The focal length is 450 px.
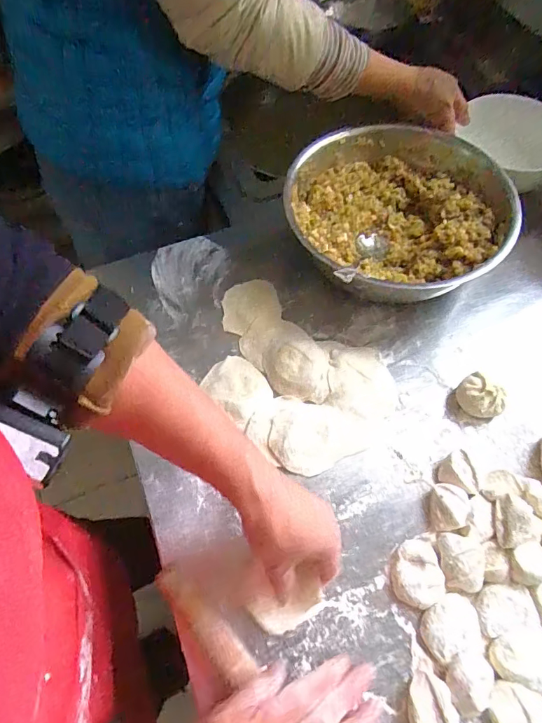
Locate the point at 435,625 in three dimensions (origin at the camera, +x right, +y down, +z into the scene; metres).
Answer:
(0.136, 0.219, 0.375)

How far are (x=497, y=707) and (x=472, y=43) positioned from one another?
42.39 inches

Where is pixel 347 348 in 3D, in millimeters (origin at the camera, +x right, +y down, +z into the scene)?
(86, -15, 509)

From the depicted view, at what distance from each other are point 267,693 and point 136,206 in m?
0.556

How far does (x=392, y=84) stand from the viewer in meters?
0.540

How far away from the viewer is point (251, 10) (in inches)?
16.82

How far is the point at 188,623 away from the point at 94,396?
0.694 ft

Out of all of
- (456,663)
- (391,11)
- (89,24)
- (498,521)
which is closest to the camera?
(456,663)

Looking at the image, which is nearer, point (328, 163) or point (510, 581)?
point (510, 581)

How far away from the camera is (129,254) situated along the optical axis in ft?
1.963

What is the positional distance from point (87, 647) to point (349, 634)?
0.212 m

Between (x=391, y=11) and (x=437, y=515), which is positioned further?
(x=391, y=11)

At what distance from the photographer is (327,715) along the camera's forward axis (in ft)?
1.083

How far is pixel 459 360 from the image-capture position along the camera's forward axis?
50.3 cm

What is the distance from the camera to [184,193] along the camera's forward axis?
2.005 feet

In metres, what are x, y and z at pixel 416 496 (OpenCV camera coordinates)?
(0.139, 0.129, 0.433)

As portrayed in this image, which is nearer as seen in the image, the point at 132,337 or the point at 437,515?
the point at 132,337

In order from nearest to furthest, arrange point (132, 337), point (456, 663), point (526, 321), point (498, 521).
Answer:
point (132, 337) → point (456, 663) → point (498, 521) → point (526, 321)

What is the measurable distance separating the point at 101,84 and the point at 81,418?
40.8 centimetres

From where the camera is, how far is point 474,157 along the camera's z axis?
0.545m

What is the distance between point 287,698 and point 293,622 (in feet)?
0.201

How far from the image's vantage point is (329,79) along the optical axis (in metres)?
0.509

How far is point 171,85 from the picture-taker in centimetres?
52.5
